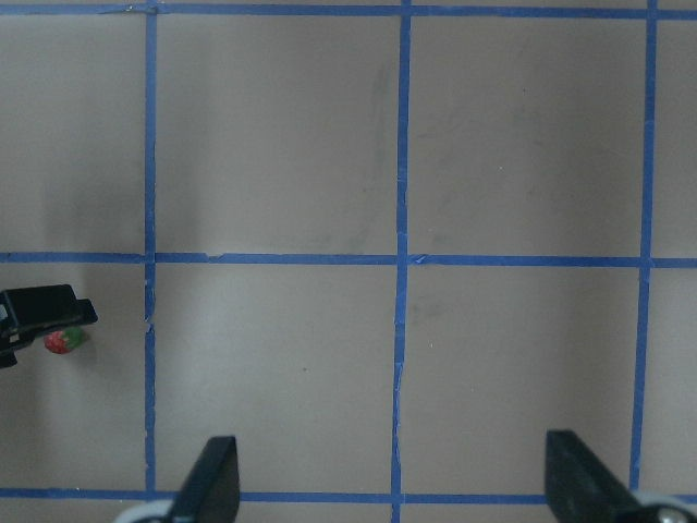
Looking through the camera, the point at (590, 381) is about 49.2 cm away.
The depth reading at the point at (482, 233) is 48.5 cm.
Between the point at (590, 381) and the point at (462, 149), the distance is 25.8 cm.
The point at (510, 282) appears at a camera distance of 48.7 cm.
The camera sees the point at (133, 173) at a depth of 48.3 cm.
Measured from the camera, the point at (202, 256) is 48.7 cm away.
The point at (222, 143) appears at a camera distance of 48.1 cm.
